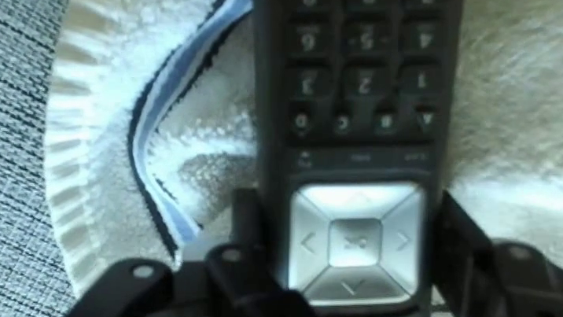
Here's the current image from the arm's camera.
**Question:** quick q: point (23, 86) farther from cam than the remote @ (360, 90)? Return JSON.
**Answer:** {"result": true}

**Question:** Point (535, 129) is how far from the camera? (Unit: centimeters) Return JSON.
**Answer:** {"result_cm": 15.7}

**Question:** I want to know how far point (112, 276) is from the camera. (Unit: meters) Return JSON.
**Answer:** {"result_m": 0.113}

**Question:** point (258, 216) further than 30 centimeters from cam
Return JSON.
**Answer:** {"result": false}

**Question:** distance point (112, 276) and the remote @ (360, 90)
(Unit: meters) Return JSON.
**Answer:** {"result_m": 0.067}

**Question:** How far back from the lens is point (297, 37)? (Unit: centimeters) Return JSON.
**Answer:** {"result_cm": 12.8}

